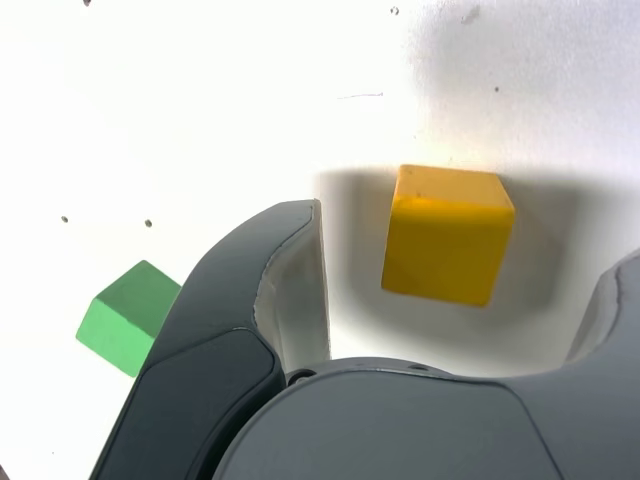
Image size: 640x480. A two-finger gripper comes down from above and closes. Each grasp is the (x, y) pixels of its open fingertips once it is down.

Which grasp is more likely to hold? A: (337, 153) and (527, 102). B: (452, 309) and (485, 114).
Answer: B

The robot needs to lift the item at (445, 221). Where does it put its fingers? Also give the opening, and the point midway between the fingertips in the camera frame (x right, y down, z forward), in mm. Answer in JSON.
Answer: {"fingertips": [[367, 211], [517, 229]], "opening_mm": 62, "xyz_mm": [52, -8, 165]}

